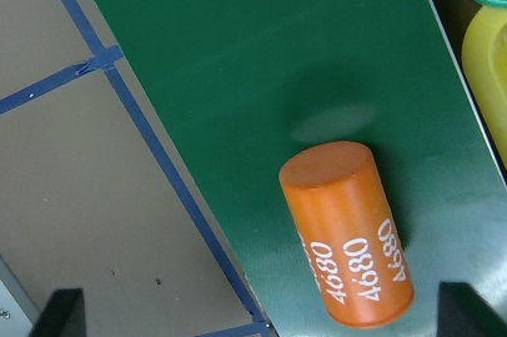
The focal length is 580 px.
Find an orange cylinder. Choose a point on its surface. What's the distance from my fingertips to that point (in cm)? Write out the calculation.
Where the fingertips would meet: pixel (257, 298), depth: about 16.0 cm
Orange cylinder: pixel (330, 182), depth: about 26.2 cm
Forward = object depth - fingertip depth = 26.2 - 16.0 = 10.2 cm
Right of the fingertips: about 4.0 cm
Down from the fingertips: about -1.6 cm
Total distance = sqrt(forward^2 + right^2 + down^2) = sqrt(10.2^2 + 4.0^2 + (-1.6)^2) = 11.1 cm
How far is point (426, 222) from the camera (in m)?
0.296
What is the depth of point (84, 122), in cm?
41.8
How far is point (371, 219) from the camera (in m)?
0.269
